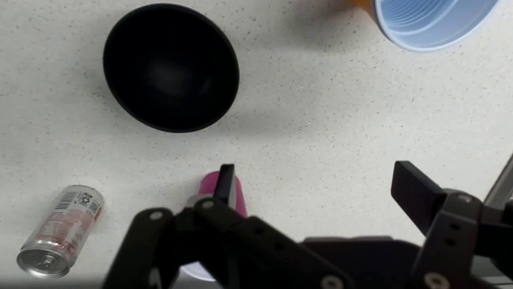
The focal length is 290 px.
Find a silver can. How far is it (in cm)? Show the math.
Position in the image: (54, 244)
Endpoints: (44, 218), (82, 246)
Span in pixels = sqrt((82 - 44)**2 + (246 - 218)**2) = 47 px
True span ~ 5.4 cm
Depth = focal length * true span / span in pixels = 290 * 5.4 / 47 = 33.3 cm
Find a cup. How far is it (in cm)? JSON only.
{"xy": [425, 25], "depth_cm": 23.6}
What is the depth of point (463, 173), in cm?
45.3
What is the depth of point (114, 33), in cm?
24.7
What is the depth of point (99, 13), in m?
0.294
